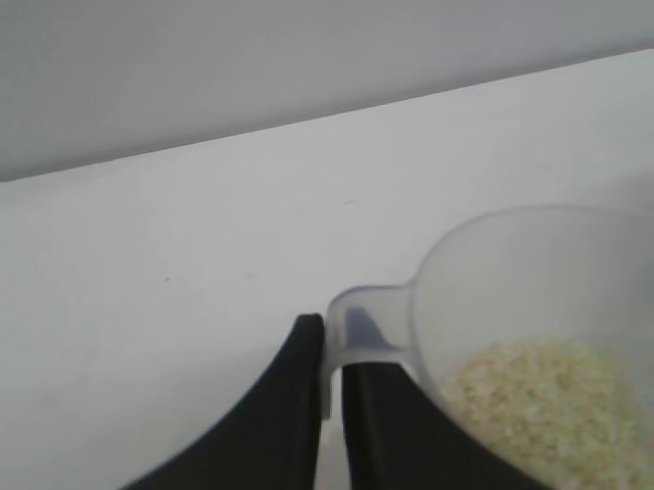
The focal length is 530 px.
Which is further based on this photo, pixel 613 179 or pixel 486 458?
pixel 613 179

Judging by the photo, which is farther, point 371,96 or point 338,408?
point 371,96

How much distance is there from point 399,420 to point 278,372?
0.95 inches

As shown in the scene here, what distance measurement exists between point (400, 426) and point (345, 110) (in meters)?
0.292

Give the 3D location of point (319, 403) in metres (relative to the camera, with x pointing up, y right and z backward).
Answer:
(-0.028, -0.002, -0.085)

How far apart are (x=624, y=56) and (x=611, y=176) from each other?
0.151m

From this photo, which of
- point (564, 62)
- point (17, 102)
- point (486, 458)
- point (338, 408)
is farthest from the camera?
point (564, 62)

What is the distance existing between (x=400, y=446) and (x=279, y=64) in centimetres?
28.5

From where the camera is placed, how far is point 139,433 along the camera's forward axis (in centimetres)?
17.7

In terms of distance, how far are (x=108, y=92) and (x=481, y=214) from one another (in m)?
0.219

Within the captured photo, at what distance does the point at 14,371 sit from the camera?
202 mm

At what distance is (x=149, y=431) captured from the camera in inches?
6.99

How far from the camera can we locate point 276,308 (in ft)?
0.704

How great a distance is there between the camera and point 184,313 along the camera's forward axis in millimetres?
216

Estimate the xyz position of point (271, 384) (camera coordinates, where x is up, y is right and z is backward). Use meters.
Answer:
(-0.026, -0.010, -0.089)

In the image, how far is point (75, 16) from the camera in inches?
10.91

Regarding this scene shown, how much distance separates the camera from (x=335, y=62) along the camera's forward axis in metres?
0.329

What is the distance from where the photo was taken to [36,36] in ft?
0.914

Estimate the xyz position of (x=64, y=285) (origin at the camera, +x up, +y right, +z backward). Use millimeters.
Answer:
(-24, -119, -236)

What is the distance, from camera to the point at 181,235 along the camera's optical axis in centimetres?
25.6

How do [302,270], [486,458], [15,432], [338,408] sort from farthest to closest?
[302,270]
[15,432]
[338,408]
[486,458]

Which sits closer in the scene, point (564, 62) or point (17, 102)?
point (17, 102)

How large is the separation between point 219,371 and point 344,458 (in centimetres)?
5.6
